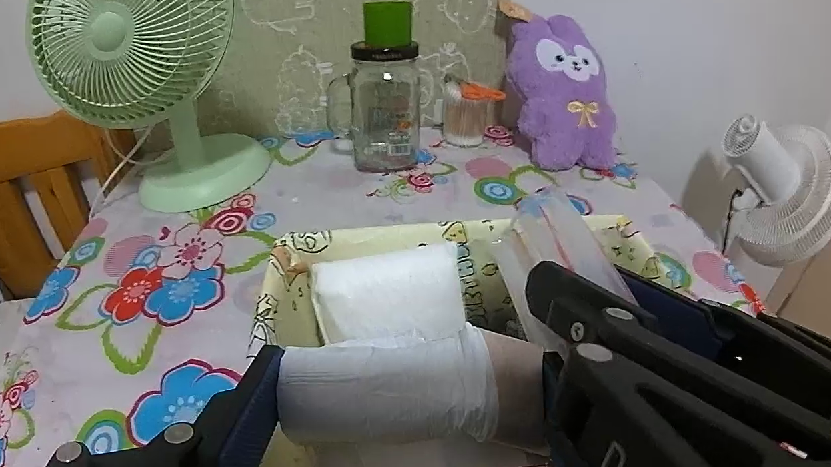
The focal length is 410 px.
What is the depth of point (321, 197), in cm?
41.2
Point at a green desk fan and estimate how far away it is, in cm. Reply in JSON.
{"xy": [134, 46], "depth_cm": 25.1}
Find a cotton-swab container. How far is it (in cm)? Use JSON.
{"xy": [463, 116], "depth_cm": 48.5}
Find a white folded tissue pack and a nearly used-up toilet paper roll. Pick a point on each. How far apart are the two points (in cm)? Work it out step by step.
White folded tissue pack: at (387, 296), depth: about 18.2 cm
Nearly used-up toilet paper roll: at (397, 396), depth: about 9.3 cm
Difference in the image plane: about 1.5 cm
Depth difference = 18.2 - 9.3 = 8.9 cm
Total distance = sqrt(difference in the image plane^2 + depth difference^2) = sqrt(1.5^2 + 8.9^2) = 9.0 cm
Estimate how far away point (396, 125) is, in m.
0.419
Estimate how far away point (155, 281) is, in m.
0.306
